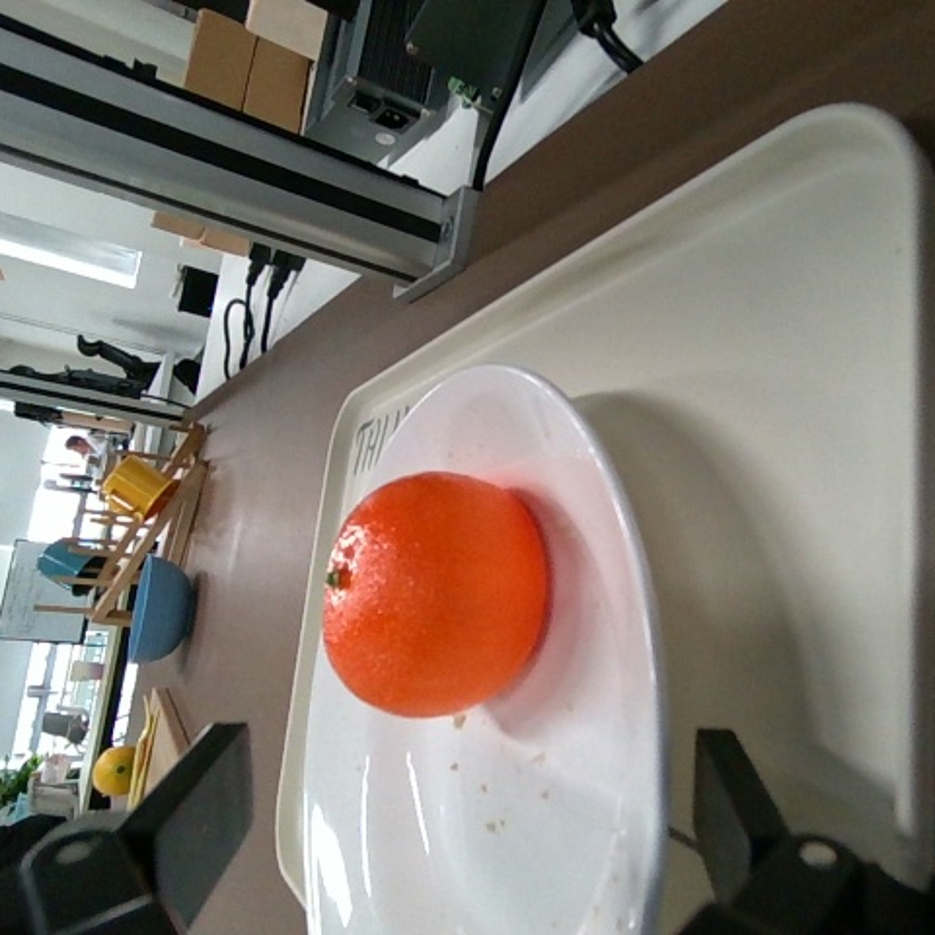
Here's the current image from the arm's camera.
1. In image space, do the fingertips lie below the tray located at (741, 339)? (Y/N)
Y.
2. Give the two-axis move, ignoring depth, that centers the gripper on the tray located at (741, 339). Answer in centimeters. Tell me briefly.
6.4 centimetres right and 8.9 centimetres up, then it's aligned.
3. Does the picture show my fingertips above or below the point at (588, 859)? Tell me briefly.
The fingertips appear above the point at (588, 859) in the picture.
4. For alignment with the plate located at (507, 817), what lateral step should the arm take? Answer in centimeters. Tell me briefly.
From here, 0.4 centimetres right.
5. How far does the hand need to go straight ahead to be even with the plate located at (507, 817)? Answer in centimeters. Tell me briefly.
Close to 5.8 centimetres.
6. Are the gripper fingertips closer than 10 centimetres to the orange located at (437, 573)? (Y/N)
Y
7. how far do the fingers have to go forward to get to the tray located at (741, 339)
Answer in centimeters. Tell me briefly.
Roughly 3.6 centimetres.
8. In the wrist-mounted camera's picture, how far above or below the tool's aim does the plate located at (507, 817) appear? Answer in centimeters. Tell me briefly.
5.2 centimetres down in the wrist view.
